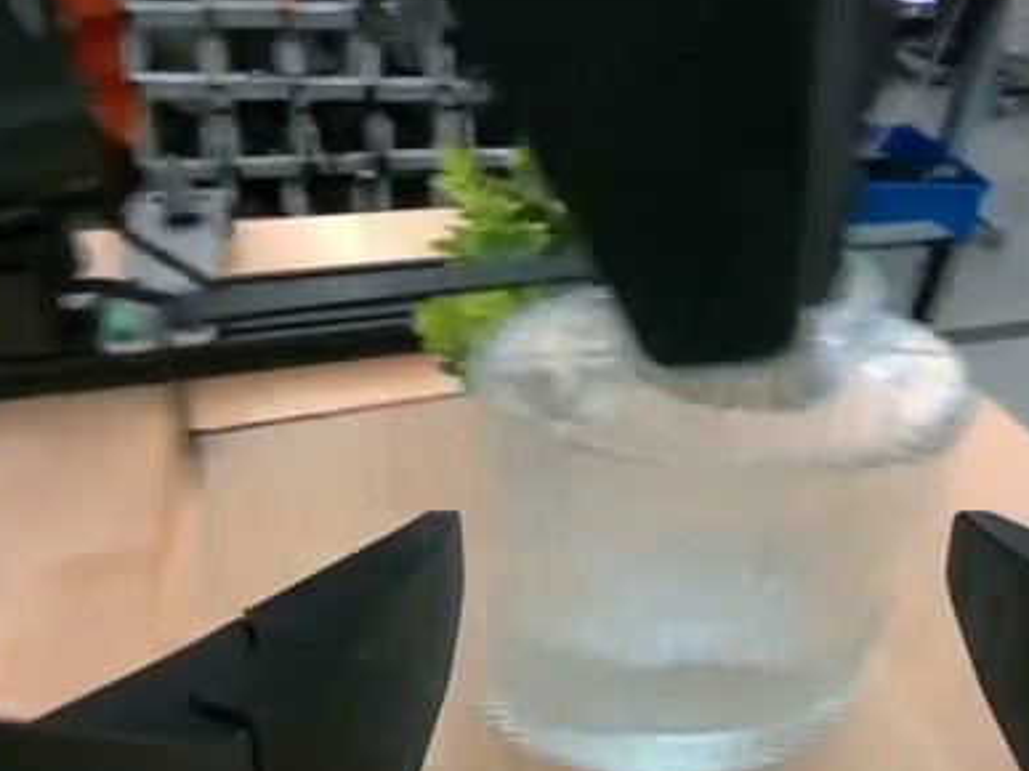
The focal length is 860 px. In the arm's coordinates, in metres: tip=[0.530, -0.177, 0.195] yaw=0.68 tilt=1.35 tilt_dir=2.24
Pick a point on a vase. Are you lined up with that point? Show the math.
Vase: pixel (679, 554)
Going straight down, the gripper lands at: (701, 544)
Gap right in the picture ≈ -0.002 m
Gap up in the picture ≈ 0.003 m
Picture right, in the arm's axes = (cos(yaw), sin(yaw)) = (cos(0.68), sin(0.68)) = (0.778, 0.629)
Picture up, in the arm's axes = (-sin(yaw), cos(yaw)) = (-0.629, 0.778)
Move = gap right × picture right + gap up × picture up = -0.002 × (0.778, 0.629) + 0.003 × (-0.629, 0.778) = (-0.003, 0.001) m
Goal = tip + move = (0.530, -0.177) + (-0.003, 0.001) = (0.527, -0.176) m
Distance to move = √((-0.003)² + 0.001²) = 0.003 m
Lined up (within 0.02 m)? 0.003 < 0.02, so yes
